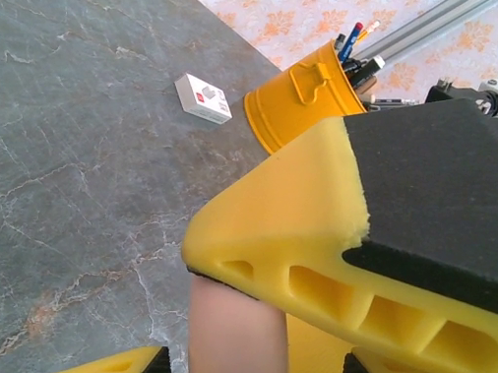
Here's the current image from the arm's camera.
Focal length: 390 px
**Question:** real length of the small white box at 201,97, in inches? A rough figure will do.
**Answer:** 2 in

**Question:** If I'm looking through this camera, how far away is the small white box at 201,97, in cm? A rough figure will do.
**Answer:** 33 cm

